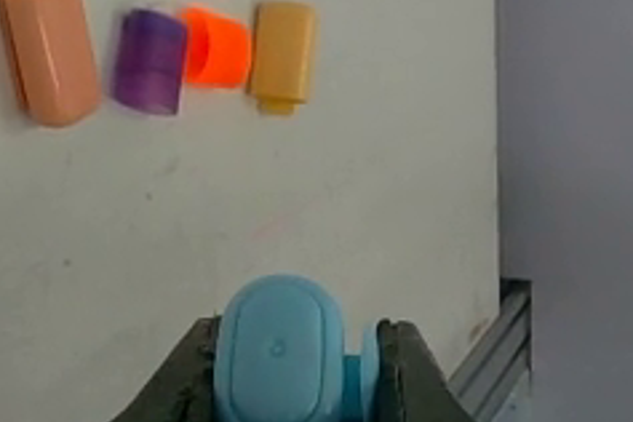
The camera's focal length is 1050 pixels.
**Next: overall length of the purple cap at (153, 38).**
0.032 metres

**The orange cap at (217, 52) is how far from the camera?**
0.374 metres

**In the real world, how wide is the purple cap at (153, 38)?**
0.021 metres

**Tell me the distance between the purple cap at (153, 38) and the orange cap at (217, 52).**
0.038 metres

